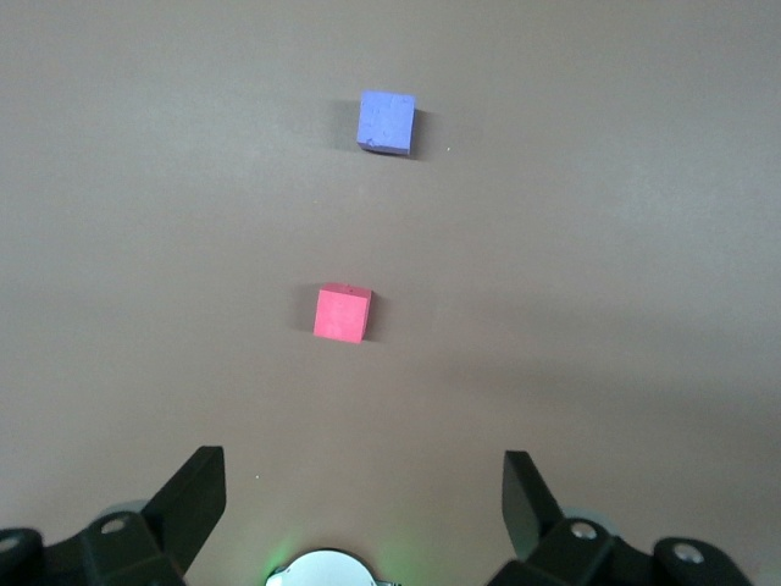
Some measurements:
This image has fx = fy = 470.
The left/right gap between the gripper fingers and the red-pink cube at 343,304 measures 53 mm to the left.
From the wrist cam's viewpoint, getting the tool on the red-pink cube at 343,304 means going up.
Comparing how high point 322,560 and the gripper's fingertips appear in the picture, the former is lower.
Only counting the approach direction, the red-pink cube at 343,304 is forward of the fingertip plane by 420 mm.
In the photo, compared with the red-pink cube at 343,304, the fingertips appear lower.
